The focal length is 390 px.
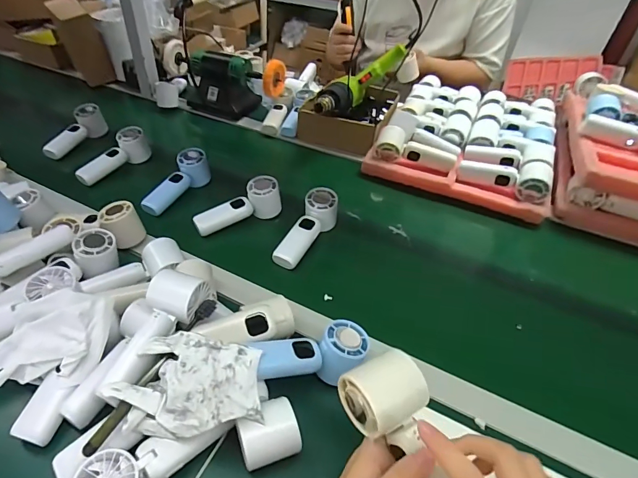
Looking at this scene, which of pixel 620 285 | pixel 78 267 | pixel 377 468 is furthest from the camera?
pixel 620 285

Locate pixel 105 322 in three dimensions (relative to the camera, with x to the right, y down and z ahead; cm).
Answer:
(-24.1, 9.4, 41.6)

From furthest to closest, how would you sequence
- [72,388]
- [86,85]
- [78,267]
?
[86,85] > [78,267] > [72,388]

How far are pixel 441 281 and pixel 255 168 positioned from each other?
510 mm

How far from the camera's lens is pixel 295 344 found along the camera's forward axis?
42.5 cm

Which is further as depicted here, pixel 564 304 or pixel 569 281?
pixel 569 281

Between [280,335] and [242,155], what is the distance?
2.054 ft

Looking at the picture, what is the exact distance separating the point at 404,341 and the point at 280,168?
470 millimetres

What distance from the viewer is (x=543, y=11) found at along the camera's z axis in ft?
6.38

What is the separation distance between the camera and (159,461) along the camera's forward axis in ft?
1.14

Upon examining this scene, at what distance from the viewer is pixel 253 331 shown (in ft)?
1.38

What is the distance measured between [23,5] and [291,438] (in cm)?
146.1

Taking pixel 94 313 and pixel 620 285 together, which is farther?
pixel 620 285

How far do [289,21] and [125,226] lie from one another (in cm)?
220.1

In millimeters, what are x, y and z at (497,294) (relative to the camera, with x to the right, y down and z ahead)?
(286, 90, 657)

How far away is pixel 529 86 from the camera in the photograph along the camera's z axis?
6.622 feet

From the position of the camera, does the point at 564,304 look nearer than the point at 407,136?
Yes

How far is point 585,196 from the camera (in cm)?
69.9

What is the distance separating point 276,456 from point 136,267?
30.5cm

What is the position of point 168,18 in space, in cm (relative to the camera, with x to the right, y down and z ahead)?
(-42.2, -61.6, 104.6)

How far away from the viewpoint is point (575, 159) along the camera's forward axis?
72.0 cm

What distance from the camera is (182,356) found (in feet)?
1.25

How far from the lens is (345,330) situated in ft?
1.47
